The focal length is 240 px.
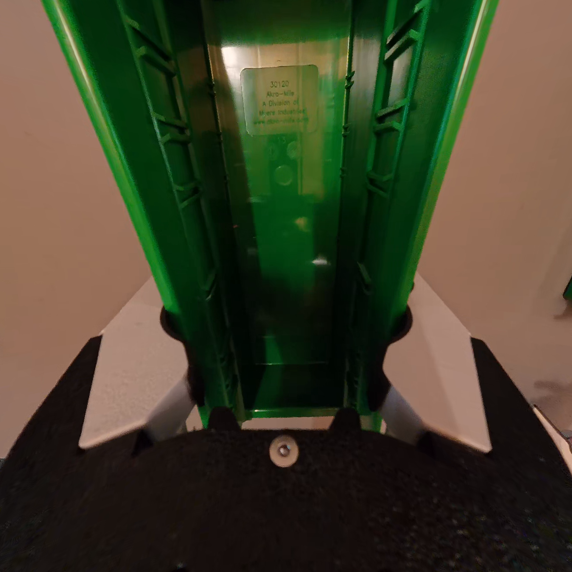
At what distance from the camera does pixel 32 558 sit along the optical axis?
0.131 ft

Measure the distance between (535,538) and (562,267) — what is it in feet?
0.995

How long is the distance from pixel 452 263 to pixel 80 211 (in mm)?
349

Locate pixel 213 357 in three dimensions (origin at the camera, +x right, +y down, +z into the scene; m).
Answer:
(-0.038, 0.037, 0.125)

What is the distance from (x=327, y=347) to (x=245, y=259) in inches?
3.94

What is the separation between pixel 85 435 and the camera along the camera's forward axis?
0.184 ft

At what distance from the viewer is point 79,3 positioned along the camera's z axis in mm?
55

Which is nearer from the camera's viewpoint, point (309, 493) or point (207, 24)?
point (309, 493)

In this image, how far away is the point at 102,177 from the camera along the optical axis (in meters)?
0.201

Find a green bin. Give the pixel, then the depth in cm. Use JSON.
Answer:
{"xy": [284, 216], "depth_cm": 15.4}

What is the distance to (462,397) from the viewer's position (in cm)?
6.4

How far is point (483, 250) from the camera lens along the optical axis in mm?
228

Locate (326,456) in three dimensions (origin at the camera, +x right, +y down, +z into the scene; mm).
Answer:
(8, 35, 49)

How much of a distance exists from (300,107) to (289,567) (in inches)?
6.59

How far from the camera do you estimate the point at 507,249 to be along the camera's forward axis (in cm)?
22.7

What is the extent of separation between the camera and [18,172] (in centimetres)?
19.9

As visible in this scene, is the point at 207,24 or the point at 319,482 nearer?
the point at 319,482

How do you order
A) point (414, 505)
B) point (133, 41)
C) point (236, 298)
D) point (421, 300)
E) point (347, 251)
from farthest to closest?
point (236, 298) > point (347, 251) > point (421, 300) > point (133, 41) > point (414, 505)
